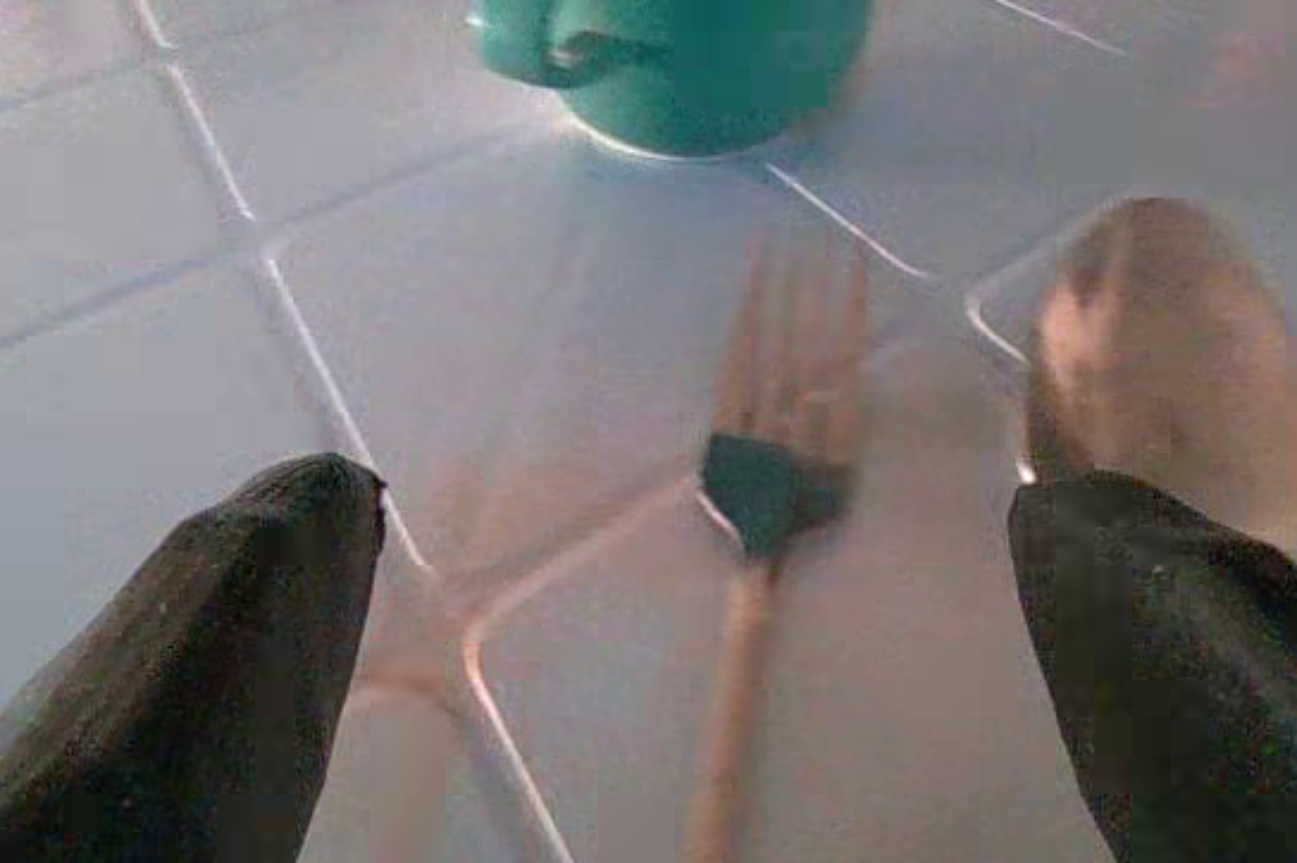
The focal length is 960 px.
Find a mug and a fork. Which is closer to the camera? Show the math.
Mug: at (690, 10), depth ~ 17.9 cm
Fork: at (776, 480), depth ~ 14.3 cm
Comparison: 14.3 < 17.9
Closer: fork
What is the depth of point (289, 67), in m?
0.259
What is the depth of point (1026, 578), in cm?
9.6
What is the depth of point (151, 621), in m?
0.067
